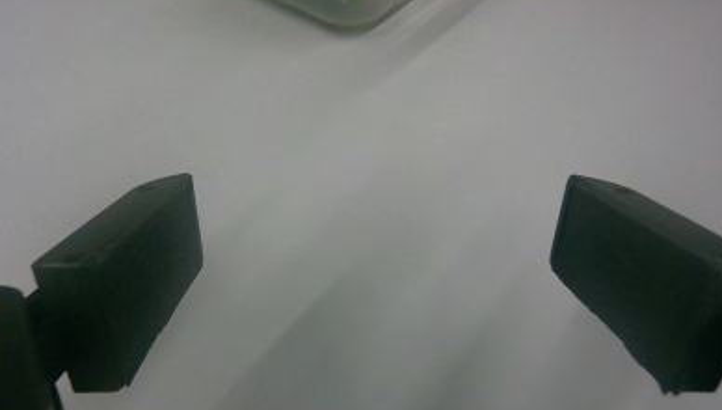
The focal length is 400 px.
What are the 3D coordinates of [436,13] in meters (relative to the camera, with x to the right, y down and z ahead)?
(0.041, -0.103, 0.219)

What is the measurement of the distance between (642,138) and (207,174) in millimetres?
174

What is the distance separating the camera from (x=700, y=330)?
6.2 centimetres

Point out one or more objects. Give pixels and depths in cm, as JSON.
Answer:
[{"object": "tray", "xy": [341, 2], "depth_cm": 19.3}]

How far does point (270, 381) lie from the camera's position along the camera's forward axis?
11.2cm

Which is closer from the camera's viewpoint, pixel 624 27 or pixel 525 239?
pixel 525 239

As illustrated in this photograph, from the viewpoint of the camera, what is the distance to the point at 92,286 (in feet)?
0.200

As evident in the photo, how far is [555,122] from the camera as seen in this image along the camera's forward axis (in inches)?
6.68

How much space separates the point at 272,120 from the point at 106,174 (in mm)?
70

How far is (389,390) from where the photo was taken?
4.35 inches

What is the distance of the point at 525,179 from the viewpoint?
0.153 m

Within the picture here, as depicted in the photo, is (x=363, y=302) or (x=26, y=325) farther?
(x=363, y=302)

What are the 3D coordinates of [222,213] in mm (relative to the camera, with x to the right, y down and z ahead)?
(-51, 3, 145)

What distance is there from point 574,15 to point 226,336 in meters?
0.228

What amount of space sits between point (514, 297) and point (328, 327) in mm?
58

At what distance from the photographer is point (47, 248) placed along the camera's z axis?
0.136 m

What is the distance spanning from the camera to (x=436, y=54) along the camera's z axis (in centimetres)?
19.8
